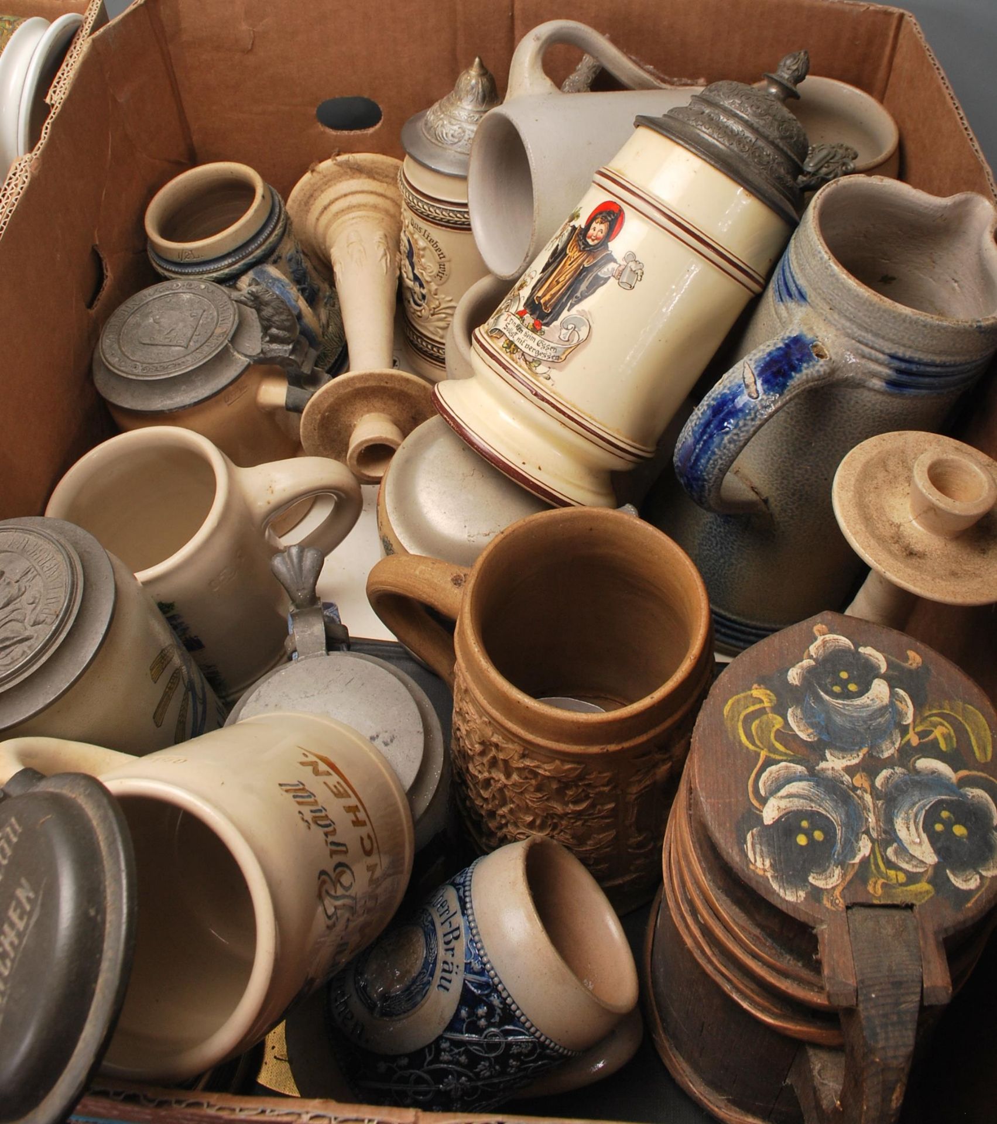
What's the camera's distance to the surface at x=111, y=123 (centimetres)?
61.1
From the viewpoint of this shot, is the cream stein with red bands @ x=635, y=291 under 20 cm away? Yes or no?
No.
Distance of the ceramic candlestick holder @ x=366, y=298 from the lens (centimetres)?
62.9
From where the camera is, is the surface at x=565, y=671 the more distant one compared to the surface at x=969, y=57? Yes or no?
No.
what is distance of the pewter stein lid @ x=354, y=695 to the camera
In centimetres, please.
48.8
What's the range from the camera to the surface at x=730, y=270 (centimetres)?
47.3
